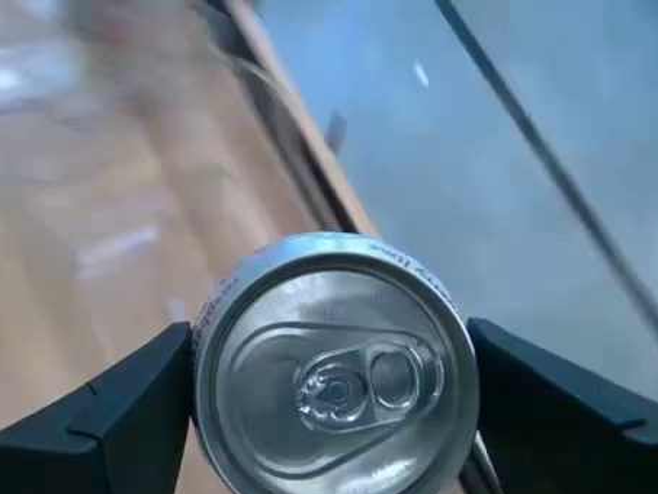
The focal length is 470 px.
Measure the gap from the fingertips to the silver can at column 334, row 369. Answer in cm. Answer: 2.0cm.
